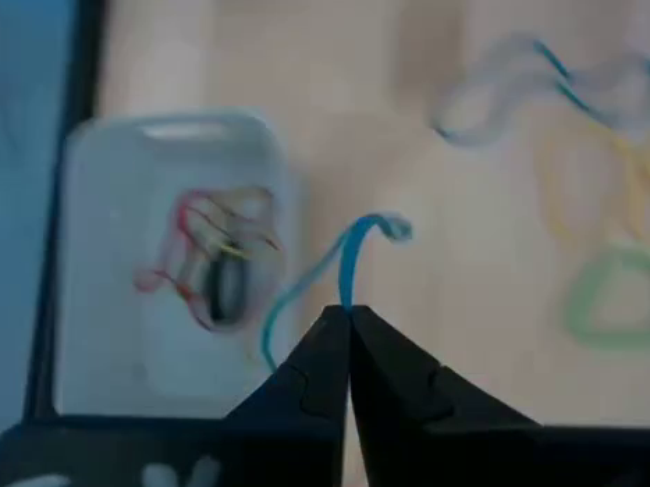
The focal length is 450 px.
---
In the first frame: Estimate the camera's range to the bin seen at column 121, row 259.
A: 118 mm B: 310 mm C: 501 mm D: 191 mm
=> B
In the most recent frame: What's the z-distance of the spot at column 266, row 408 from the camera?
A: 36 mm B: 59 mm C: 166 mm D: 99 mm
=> B
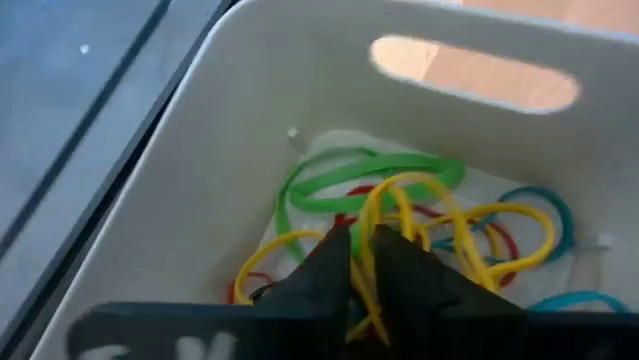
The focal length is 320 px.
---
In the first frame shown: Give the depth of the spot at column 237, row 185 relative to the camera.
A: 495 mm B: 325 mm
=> B
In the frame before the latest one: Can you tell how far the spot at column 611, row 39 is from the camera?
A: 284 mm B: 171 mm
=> A
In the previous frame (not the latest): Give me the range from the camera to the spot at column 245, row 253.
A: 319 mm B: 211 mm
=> A
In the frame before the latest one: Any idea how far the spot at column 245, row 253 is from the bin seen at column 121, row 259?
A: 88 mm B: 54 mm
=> A
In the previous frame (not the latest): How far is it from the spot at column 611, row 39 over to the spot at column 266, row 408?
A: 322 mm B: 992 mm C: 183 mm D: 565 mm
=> A
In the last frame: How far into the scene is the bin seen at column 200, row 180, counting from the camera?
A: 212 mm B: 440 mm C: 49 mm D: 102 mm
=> D
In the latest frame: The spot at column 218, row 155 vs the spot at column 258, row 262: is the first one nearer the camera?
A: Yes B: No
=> A
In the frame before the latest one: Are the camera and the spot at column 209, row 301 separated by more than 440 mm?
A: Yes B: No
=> B
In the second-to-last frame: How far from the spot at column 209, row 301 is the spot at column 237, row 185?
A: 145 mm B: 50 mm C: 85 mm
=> C
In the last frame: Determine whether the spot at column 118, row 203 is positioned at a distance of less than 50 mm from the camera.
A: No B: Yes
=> A
